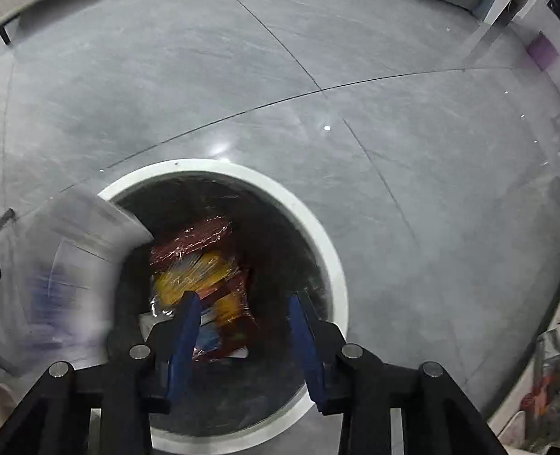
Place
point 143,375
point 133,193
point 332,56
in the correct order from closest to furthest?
1. point 143,375
2. point 133,193
3. point 332,56

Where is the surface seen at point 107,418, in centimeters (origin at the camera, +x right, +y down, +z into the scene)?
(-3.8, 4.5, 4.4)

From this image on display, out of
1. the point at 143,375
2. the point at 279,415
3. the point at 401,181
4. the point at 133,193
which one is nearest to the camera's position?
the point at 143,375

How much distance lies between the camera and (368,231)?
54.0 cm

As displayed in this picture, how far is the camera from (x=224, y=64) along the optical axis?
1.941ft

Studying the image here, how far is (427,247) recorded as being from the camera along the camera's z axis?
56.3 centimetres

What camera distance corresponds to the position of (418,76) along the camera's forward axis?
73.5cm

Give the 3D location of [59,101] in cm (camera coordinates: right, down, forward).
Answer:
(-54.2, -32.4, 48.5)

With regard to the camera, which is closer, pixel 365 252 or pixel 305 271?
pixel 305 271

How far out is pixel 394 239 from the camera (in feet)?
1.799

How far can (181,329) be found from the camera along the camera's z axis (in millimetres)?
85

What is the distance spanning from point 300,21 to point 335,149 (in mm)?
498

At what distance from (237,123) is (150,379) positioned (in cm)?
55.3

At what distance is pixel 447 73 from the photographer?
0.797 m

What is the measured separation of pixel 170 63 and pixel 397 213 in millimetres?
639

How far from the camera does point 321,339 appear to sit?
8.5 cm

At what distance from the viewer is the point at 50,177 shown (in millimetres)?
436

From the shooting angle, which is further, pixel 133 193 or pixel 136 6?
pixel 136 6

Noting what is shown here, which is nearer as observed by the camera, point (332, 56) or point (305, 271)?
point (305, 271)

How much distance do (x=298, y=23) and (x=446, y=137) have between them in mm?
553

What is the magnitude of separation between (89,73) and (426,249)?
3.062 feet

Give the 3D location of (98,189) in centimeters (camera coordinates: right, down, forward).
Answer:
(-34.8, -7.5, 45.4)

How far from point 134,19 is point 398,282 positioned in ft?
3.362
